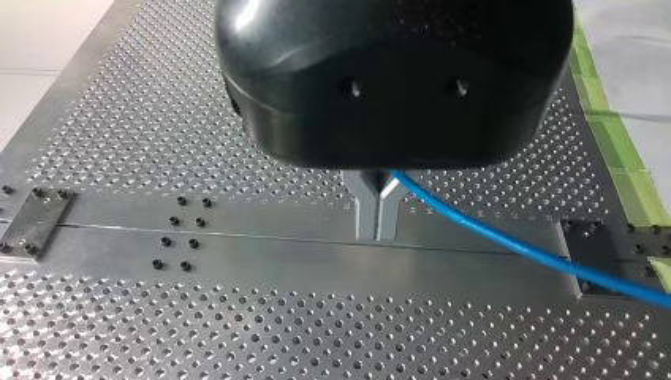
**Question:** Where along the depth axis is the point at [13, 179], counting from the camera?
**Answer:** 23.3 in.

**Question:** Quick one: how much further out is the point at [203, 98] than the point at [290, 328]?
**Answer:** 9.1 in.

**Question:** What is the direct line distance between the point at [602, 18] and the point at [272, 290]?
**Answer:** 31.5 in.

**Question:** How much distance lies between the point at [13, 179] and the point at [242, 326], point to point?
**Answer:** 14.2 in.

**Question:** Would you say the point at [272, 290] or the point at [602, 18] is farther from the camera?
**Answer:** The point at [602, 18].

